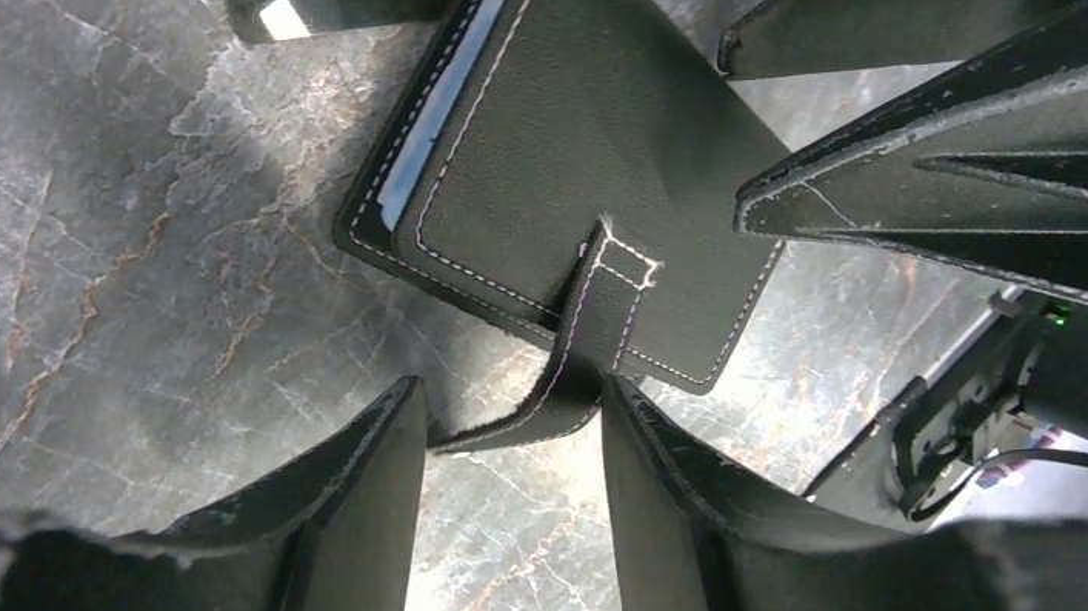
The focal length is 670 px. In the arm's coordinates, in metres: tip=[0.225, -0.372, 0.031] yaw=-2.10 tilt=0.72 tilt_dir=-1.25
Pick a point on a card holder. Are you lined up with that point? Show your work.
Card holder: at (570, 122)
Spot straight below the gripper: (511, 391)
Offset right in the image ~ 0.015 m
Offset up in the image ~ 0.057 m
Image right, in the arm's axes = (cos(yaw), sin(yaw)) = (cos(-2.10), sin(-2.10)) = (-0.505, -0.863)
Image up, in the arm's axes = (-sin(yaw), cos(yaw)) = (0.863, -0.505)
Move = offset right * image right + offset up * image up = 0.015 * (-0.505, -0.863) + 0.057 * (0.863, -0.505) = (0.042, -0.042) m
Goal = tip + move = (0.225, -0.372) + (0.042, -0.042) = (0.267, -0.414) m
Distance to move = sqrt(0.042**2 + (-0.042)**2) = 0.059 m
Lined up (within 0.02 m)? 0.059 >= 0.02, so no
